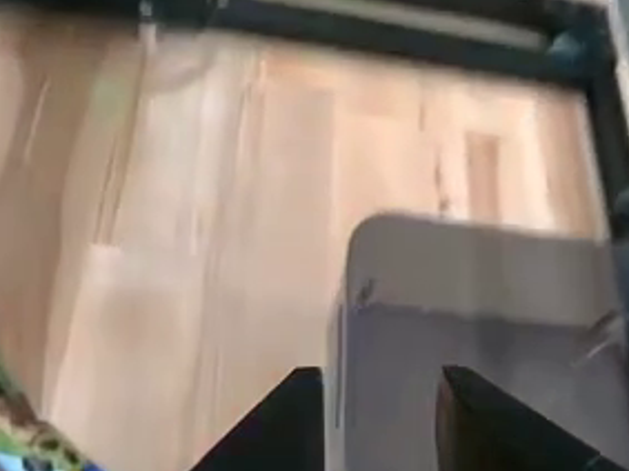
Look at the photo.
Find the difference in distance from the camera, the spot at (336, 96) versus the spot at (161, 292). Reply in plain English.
By about 9.5 cm.
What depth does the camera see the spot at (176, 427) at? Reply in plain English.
Close to 35.2 cm.
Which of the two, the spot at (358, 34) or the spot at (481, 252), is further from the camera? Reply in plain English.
Looks like the spot at (358, 34).
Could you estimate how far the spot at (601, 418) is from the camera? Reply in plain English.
The camera is 39.4 cm from the spot at (601, 418).
